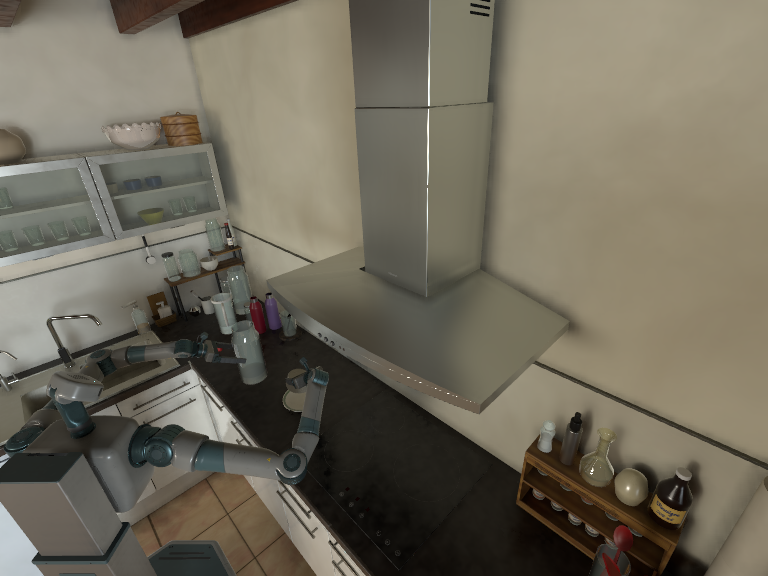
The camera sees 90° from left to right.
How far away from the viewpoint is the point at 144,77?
209.0 cm

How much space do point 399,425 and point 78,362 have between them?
1851 mm

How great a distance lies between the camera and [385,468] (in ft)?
4.789

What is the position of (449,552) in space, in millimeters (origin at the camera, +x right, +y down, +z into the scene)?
(204, 824, 1191)

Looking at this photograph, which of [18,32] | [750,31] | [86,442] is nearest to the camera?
[750,31]

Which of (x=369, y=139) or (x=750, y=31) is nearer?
(x=750, y=31)

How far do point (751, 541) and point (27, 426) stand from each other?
2115 millimetres

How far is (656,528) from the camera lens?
980 mm

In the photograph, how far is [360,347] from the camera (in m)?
0.963

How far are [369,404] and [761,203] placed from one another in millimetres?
1477

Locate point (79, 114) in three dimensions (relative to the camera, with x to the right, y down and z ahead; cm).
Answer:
(-155.5, -88.6, 195.2)

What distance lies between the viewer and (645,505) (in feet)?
3.393

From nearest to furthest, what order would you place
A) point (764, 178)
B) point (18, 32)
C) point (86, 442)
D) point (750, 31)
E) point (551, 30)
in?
point (750, 31)
point (764, 178)
point (551, 30)
point (86, 442)
point (18, 32)

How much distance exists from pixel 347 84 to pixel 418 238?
2.462 ft

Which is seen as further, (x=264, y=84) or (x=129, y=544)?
(x=264, y=84)

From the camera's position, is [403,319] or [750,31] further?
[403,319]

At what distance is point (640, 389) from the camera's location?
100.6 cm

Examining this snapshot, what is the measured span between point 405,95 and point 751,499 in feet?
3.927

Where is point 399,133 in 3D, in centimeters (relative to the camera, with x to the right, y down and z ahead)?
(3.8, -38.3, 94.7)

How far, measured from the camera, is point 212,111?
227.3 cm

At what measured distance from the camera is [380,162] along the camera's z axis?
40.52 inches

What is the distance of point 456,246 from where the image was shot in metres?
1.109

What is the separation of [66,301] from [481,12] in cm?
247.3
